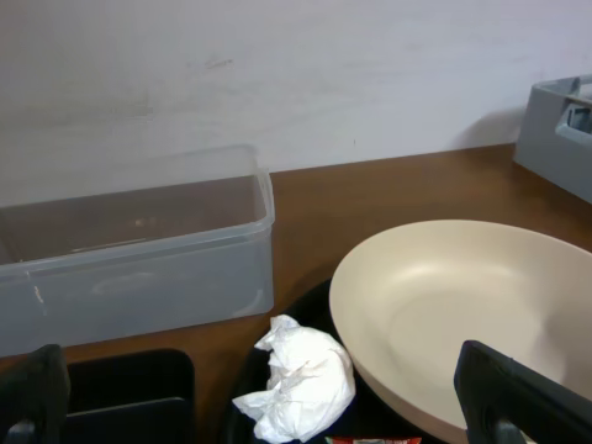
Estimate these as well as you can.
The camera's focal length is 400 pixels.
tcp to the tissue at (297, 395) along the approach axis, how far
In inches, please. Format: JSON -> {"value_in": 4}
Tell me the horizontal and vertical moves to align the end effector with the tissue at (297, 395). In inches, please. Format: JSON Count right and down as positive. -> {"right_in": 1, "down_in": 5}
